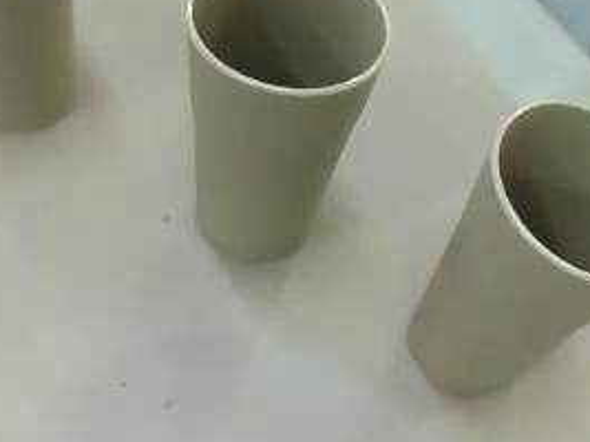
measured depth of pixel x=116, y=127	48.6 cm
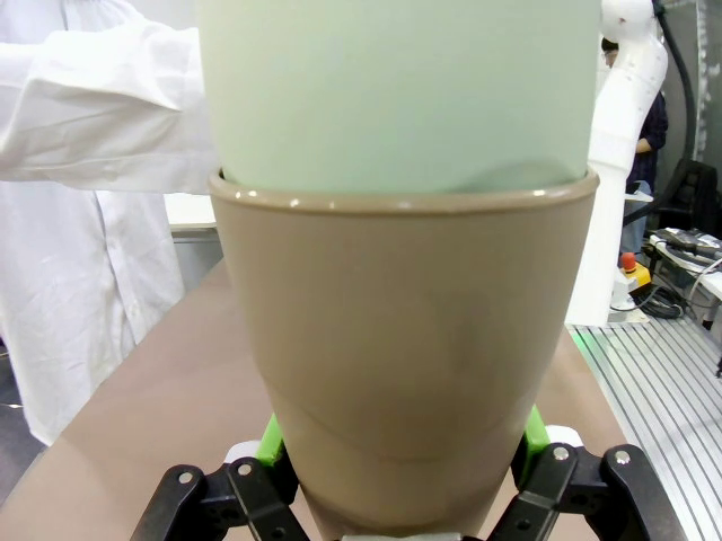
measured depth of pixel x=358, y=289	6.1 cm
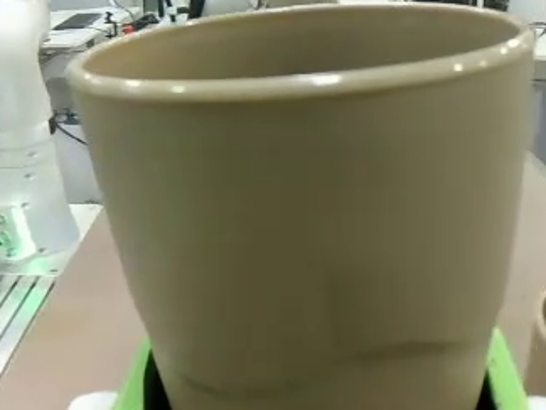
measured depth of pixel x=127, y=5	304.9 cm
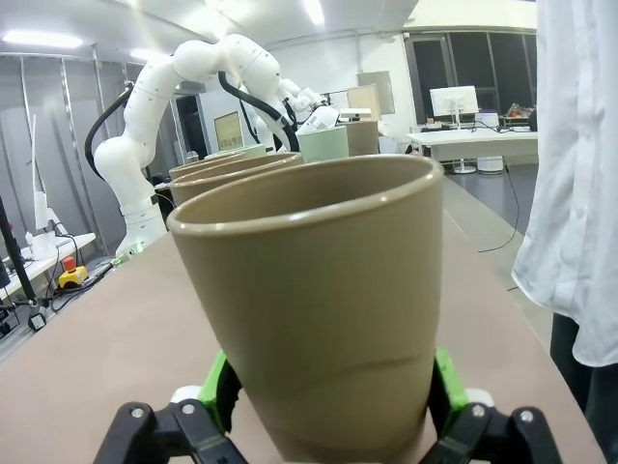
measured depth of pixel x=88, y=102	333.1 cm
